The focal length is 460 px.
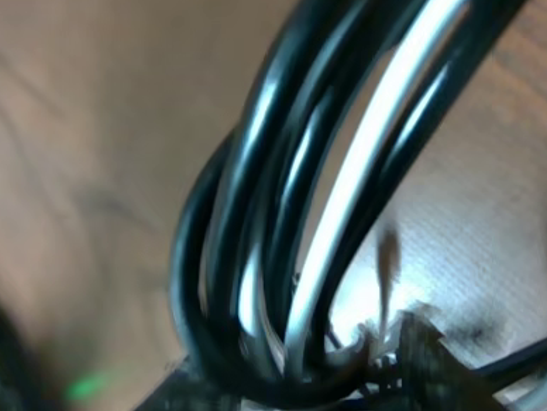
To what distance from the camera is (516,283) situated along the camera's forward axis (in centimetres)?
18.9

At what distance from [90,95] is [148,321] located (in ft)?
0.598

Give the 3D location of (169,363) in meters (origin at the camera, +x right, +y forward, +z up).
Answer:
(-0.069, 0.317, -0.107)

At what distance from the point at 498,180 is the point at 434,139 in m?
0.034

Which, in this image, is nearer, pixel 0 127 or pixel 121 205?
pixel 121 205

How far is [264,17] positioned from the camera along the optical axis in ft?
0.885

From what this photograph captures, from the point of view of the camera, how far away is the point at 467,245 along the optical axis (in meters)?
0.201

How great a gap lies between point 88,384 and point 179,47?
26.7cm

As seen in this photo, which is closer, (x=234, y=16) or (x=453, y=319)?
(x=453, y=319)

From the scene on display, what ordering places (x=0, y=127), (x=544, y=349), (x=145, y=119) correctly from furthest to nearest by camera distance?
(x=0, y=127) > (x=145, y=119) > (x=544, y=349)

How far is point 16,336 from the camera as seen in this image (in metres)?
0.437

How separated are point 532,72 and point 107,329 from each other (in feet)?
1.073

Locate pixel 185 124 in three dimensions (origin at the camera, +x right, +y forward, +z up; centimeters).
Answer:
(-5.8, 30.8, 5.3)

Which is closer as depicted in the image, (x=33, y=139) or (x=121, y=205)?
(x=121, y=205)

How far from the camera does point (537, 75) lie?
18.4 cm

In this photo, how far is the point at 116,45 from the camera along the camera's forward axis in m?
0.353

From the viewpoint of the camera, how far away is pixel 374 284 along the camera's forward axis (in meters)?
0.228

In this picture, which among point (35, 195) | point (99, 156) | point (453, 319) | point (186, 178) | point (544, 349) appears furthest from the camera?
point (35, 195)

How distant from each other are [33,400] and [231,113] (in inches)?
11.93

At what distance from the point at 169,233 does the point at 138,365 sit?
0.329 ft

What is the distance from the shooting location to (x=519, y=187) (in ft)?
0.616

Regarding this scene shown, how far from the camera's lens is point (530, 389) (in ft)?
0.597

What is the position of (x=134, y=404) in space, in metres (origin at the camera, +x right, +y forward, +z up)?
(-0.099, 0.339, -0.144)
